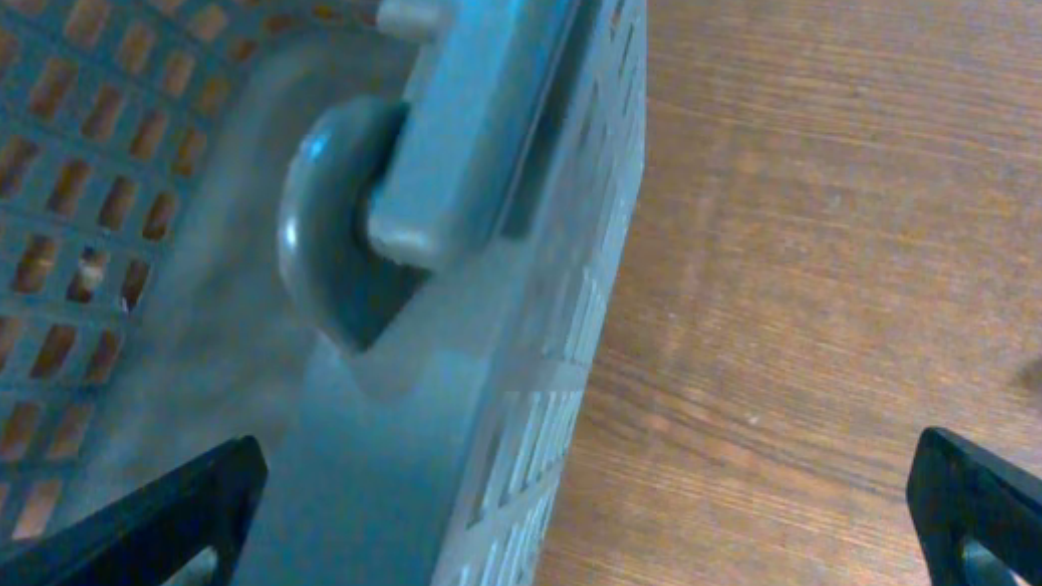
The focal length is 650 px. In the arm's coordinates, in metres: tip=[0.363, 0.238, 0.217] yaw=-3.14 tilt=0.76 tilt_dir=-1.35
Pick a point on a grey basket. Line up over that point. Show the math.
Grey basket: pixel (197, 11)
Going straight down, the gripper lands at: (690, 441)
Error right in the picture: about -0.238 m
Error up in the picture: about 0.209 m
Picture right, in the arm's axes = (cos(yaw), sin(yaw)) = (cos(-3.14), sin(-3.14)) = (-1.000, -0.002)
Picture up, in the arm's axes = (-sin(yaw), cos(yaw)) = (0.002, -1.000)
Move = error right * picture right + error up * picture up = -0.238 * (-1.000, -0.002) + 0.209 * (0.002, -1.000) = (0.238, -0.209) m
Target = tip + move = (0.363, 0.238) + (0.238, -0.209) = (0.601, 0.029) m
Length of the move = sqrt(0.238^2 + (-0.209)^2) = 0.317 m
Lined up to begin with (within 0.02 m)? 0.317 >= 0.02, so no
